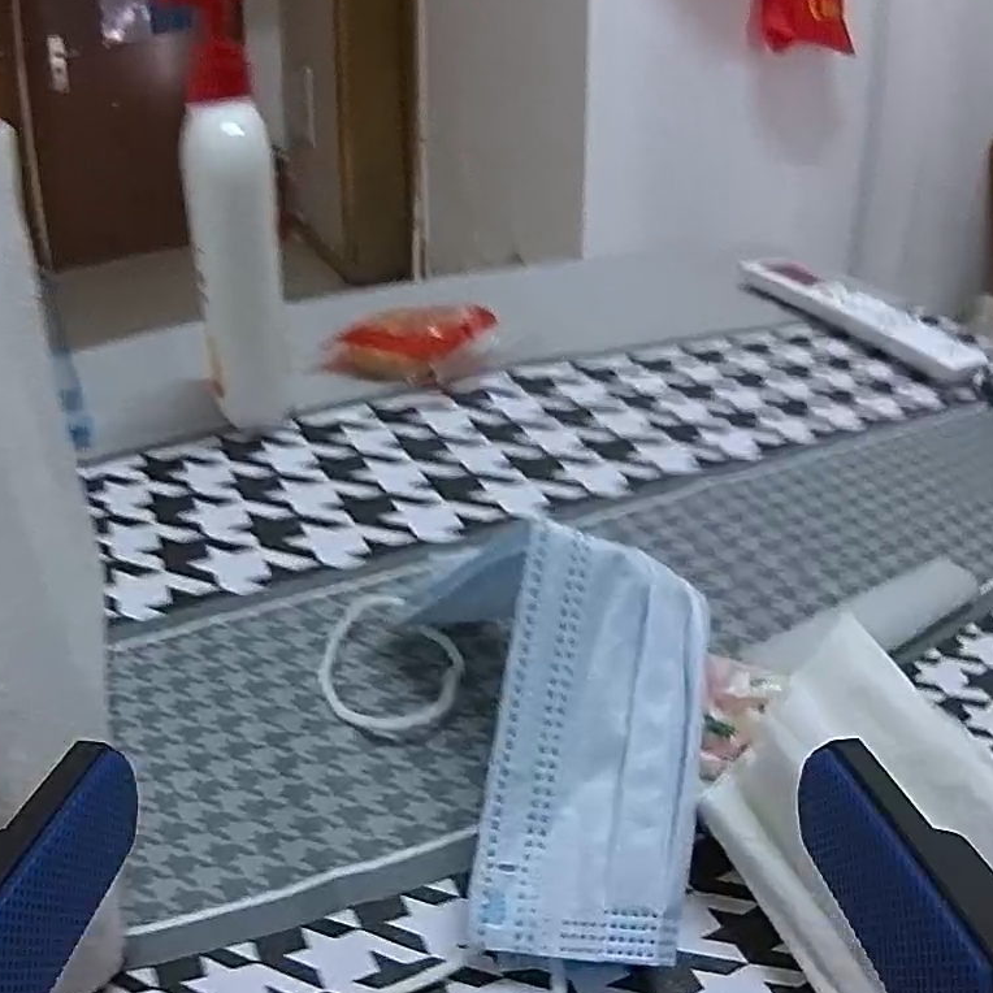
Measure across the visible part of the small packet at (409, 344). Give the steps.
Actual size ≈ 8.5 cm
Edge pixels: (328, 347), (492, 341)
Apparent size = √((492 − 328)² + (347 − 341)²) = 164 px
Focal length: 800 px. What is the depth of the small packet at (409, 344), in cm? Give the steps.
Distance = focal length × actual size / apparent size = 800 × 8.5 / 164 = 41.5 cm
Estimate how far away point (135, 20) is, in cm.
287.3
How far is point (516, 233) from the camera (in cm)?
164.1
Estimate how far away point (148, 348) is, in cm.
44.9
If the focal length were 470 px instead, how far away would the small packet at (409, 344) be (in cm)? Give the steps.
Distance = focal length × actual size / apparent size = 470 × 8.5 / 164 = 24.4 cm
